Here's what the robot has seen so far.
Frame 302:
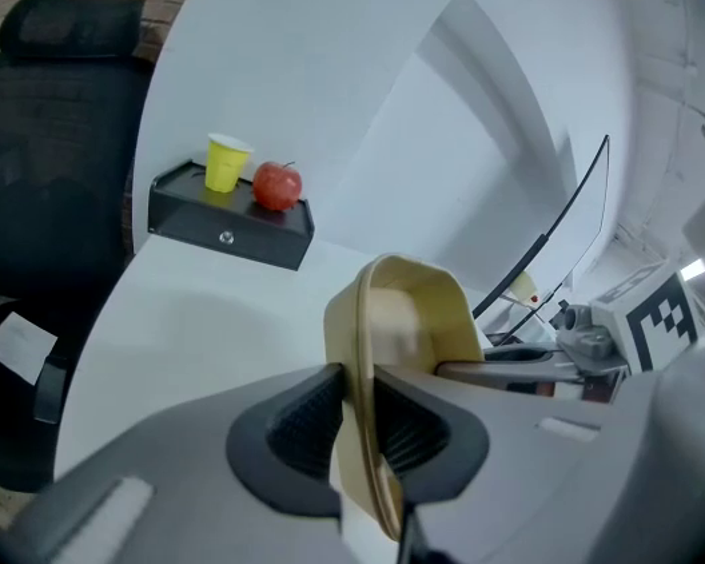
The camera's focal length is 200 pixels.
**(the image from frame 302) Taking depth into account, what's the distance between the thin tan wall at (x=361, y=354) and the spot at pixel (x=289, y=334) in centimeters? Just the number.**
17

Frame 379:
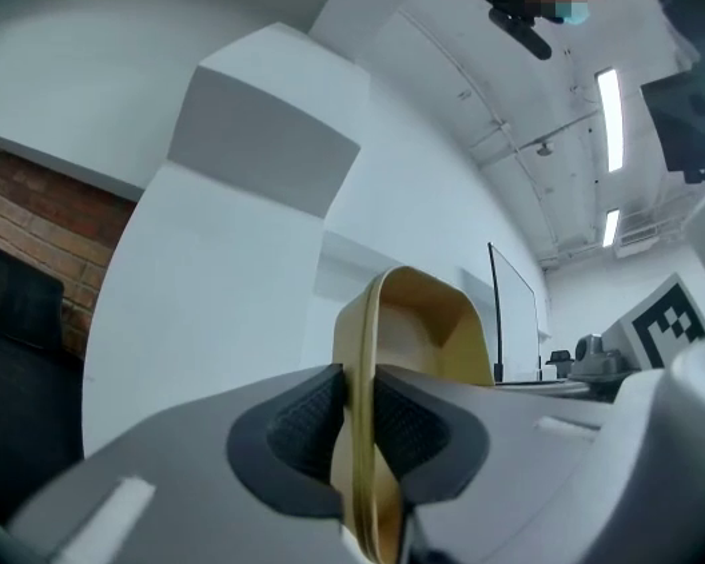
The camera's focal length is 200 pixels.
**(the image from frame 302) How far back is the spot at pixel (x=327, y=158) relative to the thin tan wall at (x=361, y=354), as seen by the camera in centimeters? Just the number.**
25

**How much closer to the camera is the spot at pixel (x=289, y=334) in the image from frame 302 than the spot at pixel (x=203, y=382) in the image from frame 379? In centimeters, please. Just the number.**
5

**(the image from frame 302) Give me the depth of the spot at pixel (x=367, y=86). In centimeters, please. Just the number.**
27

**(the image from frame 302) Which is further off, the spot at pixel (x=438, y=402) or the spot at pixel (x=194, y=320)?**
spot at pixel (x=194, y=320)

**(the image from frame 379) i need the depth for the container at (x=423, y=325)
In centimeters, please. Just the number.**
17

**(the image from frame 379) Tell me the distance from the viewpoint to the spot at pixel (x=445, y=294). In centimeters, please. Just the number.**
16

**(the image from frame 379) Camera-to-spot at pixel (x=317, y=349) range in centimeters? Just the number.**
62

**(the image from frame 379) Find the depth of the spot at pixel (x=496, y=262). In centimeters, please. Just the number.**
88

